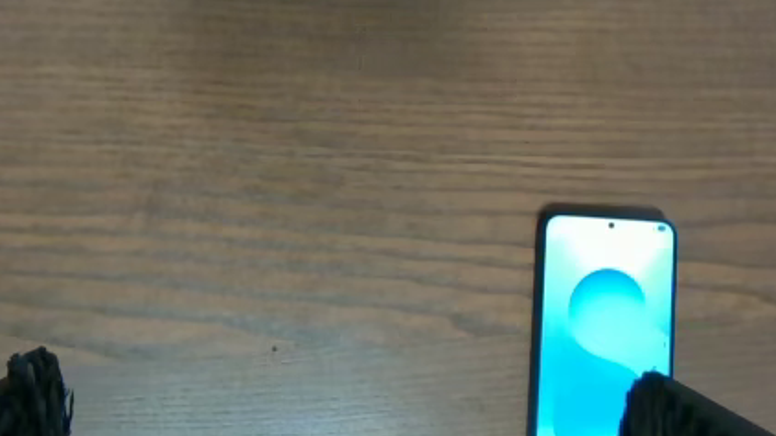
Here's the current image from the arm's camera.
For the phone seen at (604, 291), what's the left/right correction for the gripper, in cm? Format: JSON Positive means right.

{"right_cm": 13.4}

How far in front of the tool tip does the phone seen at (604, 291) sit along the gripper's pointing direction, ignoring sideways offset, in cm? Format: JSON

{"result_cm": 18.4}

